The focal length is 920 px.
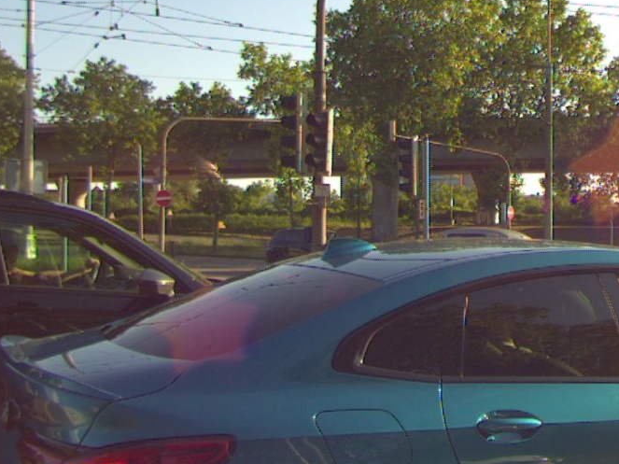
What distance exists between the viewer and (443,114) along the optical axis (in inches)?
2461

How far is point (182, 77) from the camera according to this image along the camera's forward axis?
61.7 metres

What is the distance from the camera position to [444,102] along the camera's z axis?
57.8m

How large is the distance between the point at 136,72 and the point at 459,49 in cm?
4032

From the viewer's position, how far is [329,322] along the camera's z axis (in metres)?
2.64

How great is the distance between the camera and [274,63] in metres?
55.3

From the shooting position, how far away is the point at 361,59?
47.1 metres

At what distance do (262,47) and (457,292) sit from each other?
5305cm

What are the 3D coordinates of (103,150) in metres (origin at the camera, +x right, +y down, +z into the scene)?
(-16.67, -6.45, 80.36)

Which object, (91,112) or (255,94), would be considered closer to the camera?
(255,94)

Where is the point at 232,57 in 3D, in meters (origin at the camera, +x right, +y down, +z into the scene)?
(-4.27, -9.88, 55.62)

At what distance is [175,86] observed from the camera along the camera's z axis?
6035 cm

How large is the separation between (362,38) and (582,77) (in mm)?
17033

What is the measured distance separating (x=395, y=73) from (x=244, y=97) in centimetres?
1015

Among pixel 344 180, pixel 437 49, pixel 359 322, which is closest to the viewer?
pixel 359 322

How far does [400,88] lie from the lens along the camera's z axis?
4761cm

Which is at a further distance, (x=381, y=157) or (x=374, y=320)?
(x=381, y=157)

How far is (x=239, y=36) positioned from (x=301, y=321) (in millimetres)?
53584

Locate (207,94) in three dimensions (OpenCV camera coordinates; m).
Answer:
(-6.02, -8.12, 58.63)

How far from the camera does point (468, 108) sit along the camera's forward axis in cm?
5515

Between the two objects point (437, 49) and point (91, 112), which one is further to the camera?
point (91, 112)

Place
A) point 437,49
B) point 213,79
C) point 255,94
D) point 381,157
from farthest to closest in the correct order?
1. point 213,79
2. point 255,94
3. point 381,157
4. point 437,49

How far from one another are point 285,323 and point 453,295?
0.54 metres
